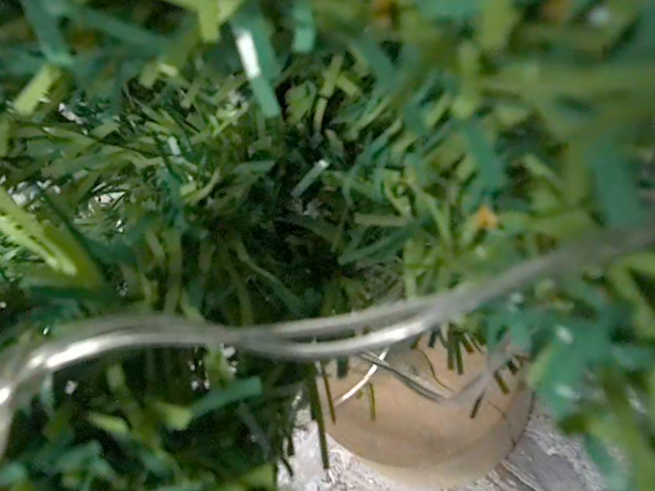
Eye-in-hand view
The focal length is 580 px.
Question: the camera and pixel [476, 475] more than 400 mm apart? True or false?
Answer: false

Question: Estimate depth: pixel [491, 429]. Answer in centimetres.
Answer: approximately 25.4 cm

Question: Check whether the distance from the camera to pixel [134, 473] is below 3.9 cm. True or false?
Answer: false

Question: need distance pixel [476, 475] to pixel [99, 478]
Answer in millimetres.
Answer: approximately 224 mm

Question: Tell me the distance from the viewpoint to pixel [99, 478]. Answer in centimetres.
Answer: approximately 6.9 cm

